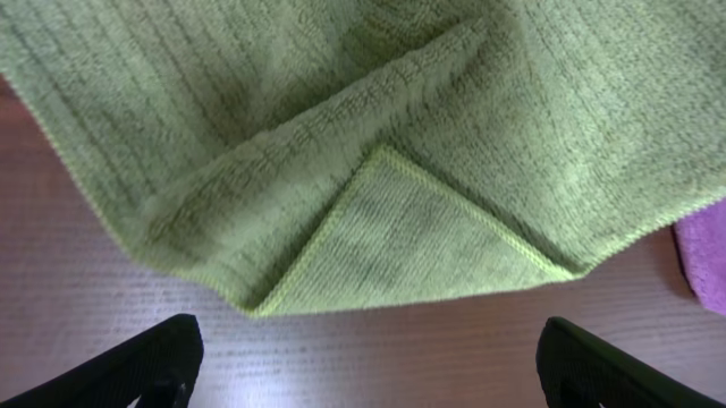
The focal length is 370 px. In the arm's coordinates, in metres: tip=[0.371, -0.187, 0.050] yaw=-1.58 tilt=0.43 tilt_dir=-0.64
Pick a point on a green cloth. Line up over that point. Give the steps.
Green cloth: at (336, 154)
Going straight down, the gripper lands at: (331, 281)
Offset right in the image ≈ 0.002 m
Offset up in the image ≈ 0.047 m
Image right, in the arm's axes = (cos(yaw), sin(yaw)) = (cos(-1.58), sin(-1.58)) = (-0.009, -1.000)
Image up, in the arm's axes = (-sin(yaw), cos(yaw)) = (1.000, -0.009)
Move = offset right × image right + offset up × image up = 0.002 × (-0.009, -1.000) + 0.047 × (1.000, -0.009) = (0.047, -0.002) m
Goal = tip + move = (0.371, -0.187) + (0.047, -0.002) = (0.418, -0.189) m
Distance to move = √(0.047² + (-0.002)²) = 0.047 m
Lined up to begin with (within 0.02 m)? 0.047 ≥ 0.02, so no
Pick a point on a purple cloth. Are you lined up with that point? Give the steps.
Purple cloth: at (701, 227)
Going straight down, the gripper lands at: (331, 281)
Offset right in the image ≈ 0.189 m
Offset up in the image ≈ 0.015 m
Image right, in the arm's axes = (cos(yaw), sin(yaw)) = (cos(-1.58), sin(-1.58)) = (-0.009, -1.000)
Image up, in the arm's axes = (-sin(yaw), cos(yaw)) = (1.000, -0.009)
Move = offset right × image right + offset up × image up = 0.189 × (-0.009, -1.000) + 0.015 × (1.000, -0.009) = (0.013, -0.189) m
Goal = tip + move = (0.371, -0.187) + (0.013, -0.189) = (0.384, -0.376) m
Distance to move = √(0.013² + (-0.189)²) = 0.189 m
Lined up (within 0.02 m)? 0.189 ≥ 0.02, so no
